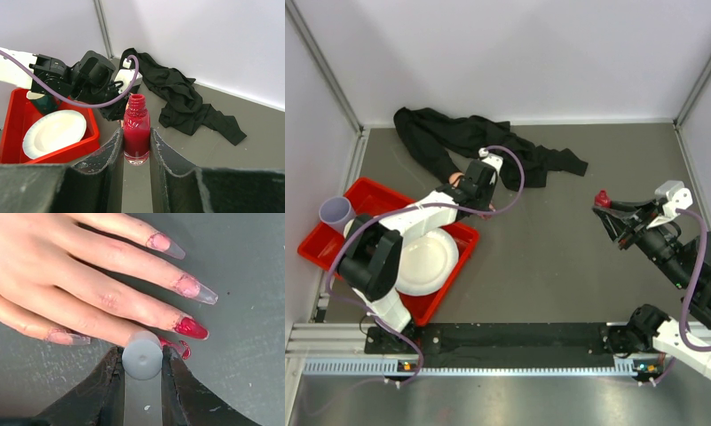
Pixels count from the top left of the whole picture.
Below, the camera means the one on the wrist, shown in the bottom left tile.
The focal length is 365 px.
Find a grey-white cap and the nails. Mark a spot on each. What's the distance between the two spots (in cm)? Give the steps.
Grey-white cap: pixel (142, 352), depth ≈ 12.5 cm
Nails: pixel (190, 328), depth ≈ 20.3 cm
Gap in the image plane ≈ 2.7 cm
Depth gap = 20.3 - 12.5 = 7.8 cm
Distance = √(gap in the image plane² + depth gap²) = √(2.7² + 7.8²) = 8.3 cm
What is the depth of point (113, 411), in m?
0.084
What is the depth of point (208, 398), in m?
0.088
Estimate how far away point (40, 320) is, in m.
0.208
